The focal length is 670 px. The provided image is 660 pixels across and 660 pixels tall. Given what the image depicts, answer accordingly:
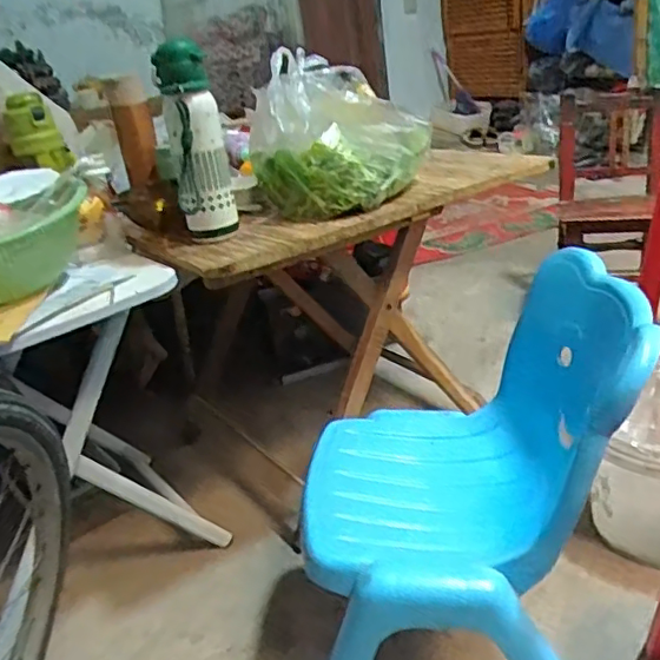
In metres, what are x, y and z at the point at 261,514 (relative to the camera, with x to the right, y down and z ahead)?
(-0.121, 0.324, 1.174)

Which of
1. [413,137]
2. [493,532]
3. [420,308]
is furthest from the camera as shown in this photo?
[420,308]

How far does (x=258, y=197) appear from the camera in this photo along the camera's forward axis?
1019 millimetres

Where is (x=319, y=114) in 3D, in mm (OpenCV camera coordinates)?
(-14, -310, 963)

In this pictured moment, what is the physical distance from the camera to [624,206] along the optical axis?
1650 mm

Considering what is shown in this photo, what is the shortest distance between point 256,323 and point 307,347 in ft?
0.415

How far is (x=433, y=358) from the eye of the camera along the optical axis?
1.189m

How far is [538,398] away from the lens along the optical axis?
0.817m

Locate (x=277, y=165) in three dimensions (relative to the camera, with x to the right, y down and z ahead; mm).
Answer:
(-69, -218, 886)

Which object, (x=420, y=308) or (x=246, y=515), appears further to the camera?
(x=420, y=308)

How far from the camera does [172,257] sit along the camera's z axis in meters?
0.856

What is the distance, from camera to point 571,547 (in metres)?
1.000

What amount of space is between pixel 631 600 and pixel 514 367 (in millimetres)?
358

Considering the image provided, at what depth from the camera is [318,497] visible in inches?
30.93

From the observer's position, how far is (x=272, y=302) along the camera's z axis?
5.150ft

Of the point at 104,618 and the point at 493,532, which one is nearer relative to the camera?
the point at 493,532

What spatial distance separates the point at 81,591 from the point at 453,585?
751mm

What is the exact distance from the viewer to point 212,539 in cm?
109.8

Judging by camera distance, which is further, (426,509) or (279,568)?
(279,568)

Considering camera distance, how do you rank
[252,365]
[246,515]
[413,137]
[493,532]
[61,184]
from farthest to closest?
[252,365], [246,515], [413,137], [61,184], [493,532]

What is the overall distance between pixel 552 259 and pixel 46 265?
0.616 meters

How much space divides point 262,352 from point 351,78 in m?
0.644

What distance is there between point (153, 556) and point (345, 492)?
53.6cm
